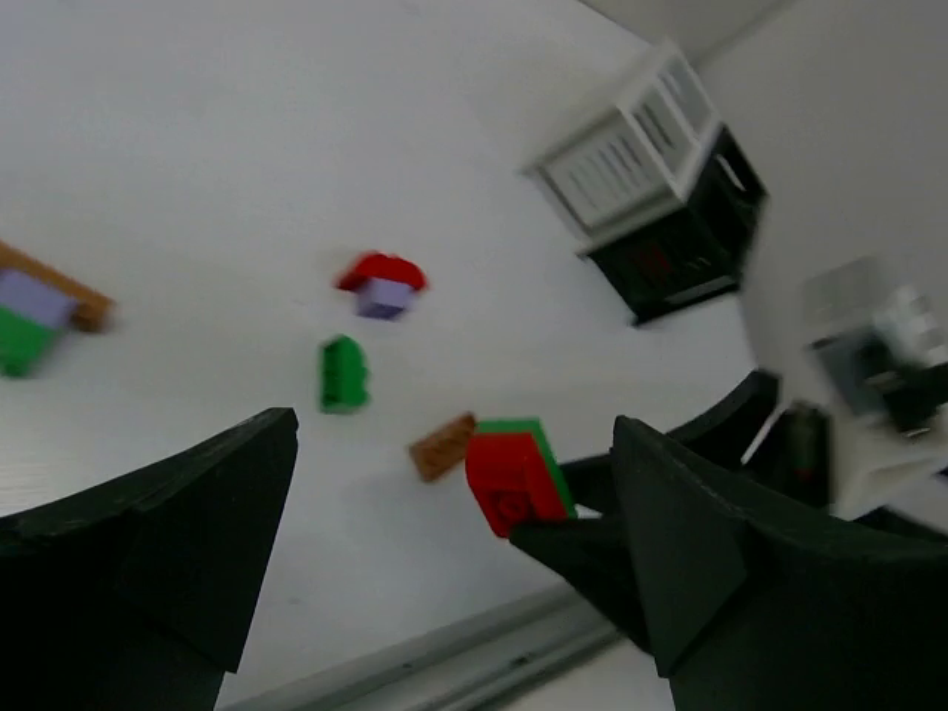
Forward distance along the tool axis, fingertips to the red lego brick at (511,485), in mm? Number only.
37
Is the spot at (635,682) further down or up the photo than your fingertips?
down
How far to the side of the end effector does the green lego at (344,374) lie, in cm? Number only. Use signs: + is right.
-8.0
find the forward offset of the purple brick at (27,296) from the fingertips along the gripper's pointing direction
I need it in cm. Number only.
11.8
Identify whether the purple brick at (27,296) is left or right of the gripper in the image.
left
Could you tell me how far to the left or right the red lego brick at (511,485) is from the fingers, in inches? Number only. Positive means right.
+0.9
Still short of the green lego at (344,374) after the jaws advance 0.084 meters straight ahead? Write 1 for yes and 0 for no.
1
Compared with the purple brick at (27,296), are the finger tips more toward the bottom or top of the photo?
bottom
